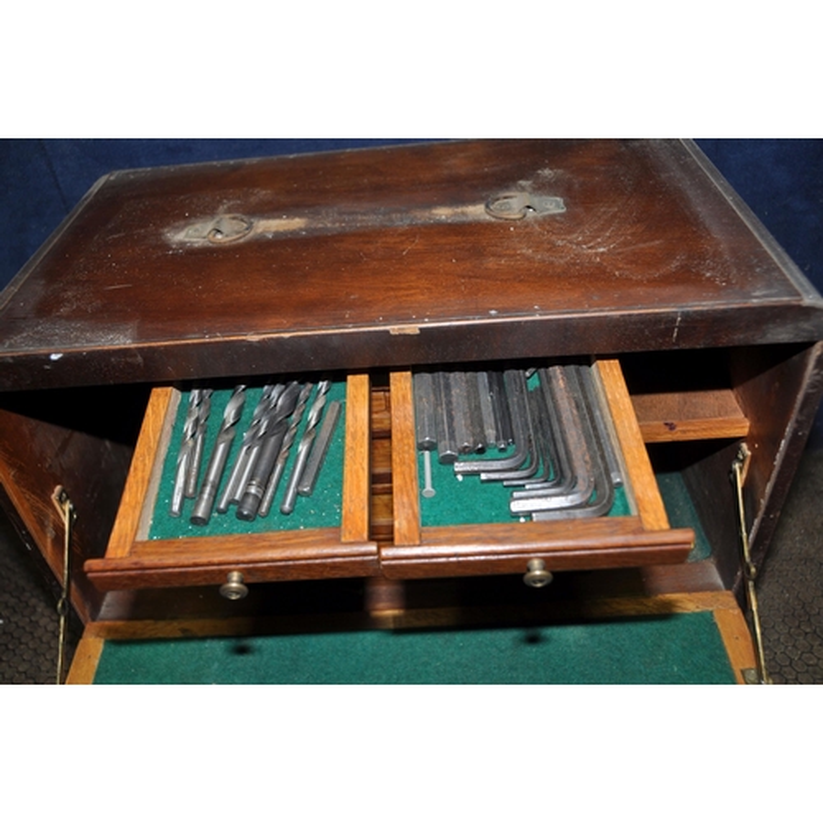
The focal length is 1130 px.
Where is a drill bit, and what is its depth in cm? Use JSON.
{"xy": [219, 458], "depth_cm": 78.9}
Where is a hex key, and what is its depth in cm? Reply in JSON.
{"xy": [599, 468], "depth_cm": 75.7}
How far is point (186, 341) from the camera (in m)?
0.77
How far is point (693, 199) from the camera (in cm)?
87.1
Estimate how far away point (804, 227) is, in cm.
116.3
